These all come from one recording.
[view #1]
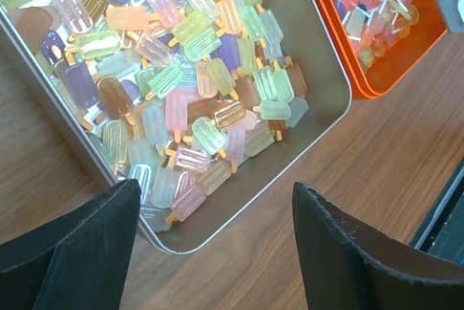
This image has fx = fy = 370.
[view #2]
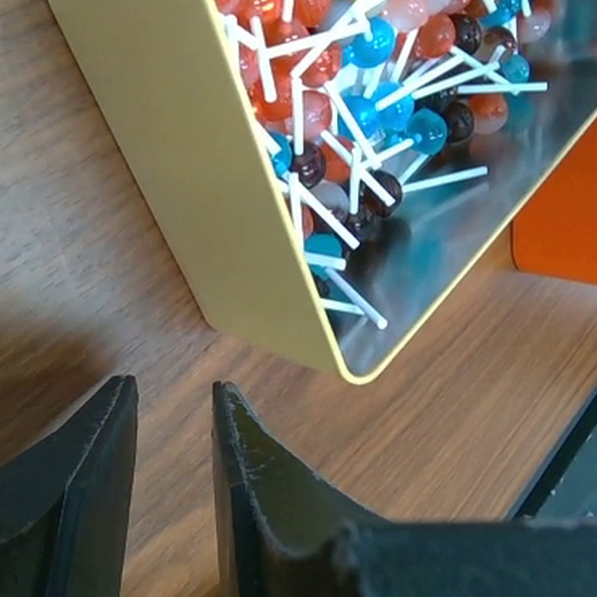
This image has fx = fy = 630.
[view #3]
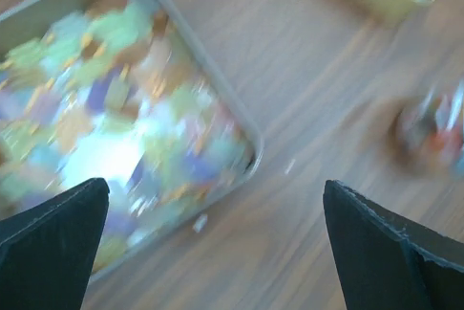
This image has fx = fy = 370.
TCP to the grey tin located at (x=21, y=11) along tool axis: 0.164 m
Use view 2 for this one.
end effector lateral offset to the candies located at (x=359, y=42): Right: 0.053 m
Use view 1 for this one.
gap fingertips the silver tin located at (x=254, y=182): 0.111 m
